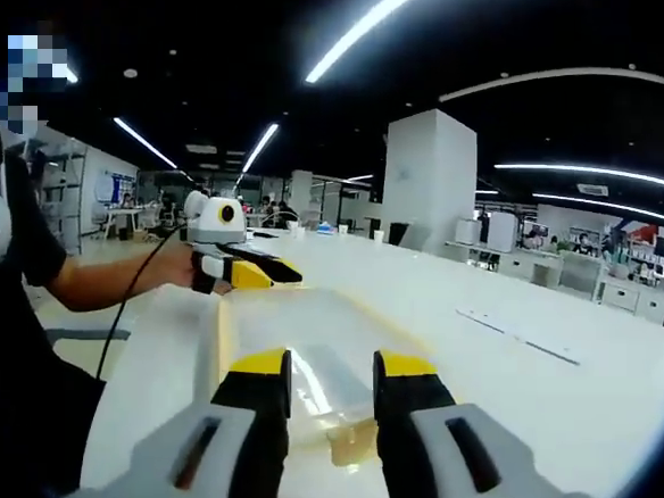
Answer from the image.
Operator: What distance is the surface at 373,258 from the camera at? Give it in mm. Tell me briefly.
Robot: Looking through the camera, the surface at 373,258 is about 994 mm away.
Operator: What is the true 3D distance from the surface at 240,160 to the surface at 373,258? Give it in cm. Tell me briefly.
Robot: Between the surface at 240,160 and the surface at 373,258, the distance is 565.9 cm.
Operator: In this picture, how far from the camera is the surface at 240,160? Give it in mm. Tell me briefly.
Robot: In this image, the depth of the surface at 240,160 is roughly 5521 mm.
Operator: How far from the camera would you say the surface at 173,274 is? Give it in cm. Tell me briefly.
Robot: Seen from the camera, the surface at 173,274 lies at a depth of 28.0 cm.
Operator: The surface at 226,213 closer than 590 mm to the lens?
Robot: Yes
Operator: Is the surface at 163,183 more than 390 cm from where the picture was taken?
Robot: Yes
